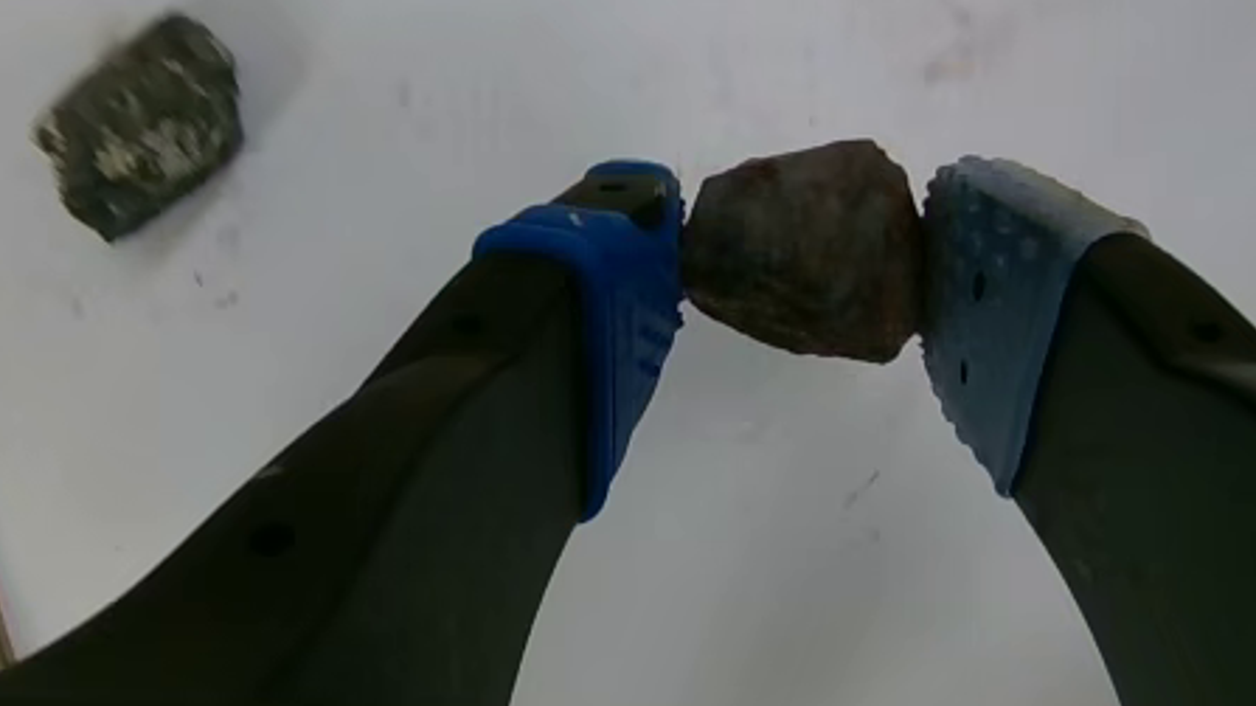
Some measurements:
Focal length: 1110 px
How wide is the grey speckled mineral @ (139, 119), for grasping purposes? (in cm)
Answer: 2.0 cm
The grey speckled mineral @ (139, 119) to the white paper @ (1150, 29), how far?
Options: 13.3 cm | 7.7 cm
Answer: 13.3 cm
What is the maximum extent of the grey speckled mineral @ (139, 119)?
Options: 2.8 cm | 8.8 cm | 6.0 cm | 4.1 cm
Answer: 2.8 cm
